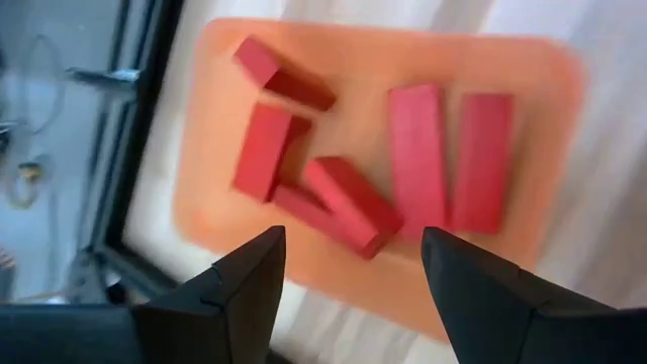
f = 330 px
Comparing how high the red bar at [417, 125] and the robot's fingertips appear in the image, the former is higher.
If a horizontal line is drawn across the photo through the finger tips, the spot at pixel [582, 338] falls below it.
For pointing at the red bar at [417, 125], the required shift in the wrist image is up.
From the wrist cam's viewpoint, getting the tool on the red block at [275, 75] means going up.
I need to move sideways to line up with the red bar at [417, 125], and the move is 4.1 cm to the right.
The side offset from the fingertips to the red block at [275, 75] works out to 3.5 cm to the left.
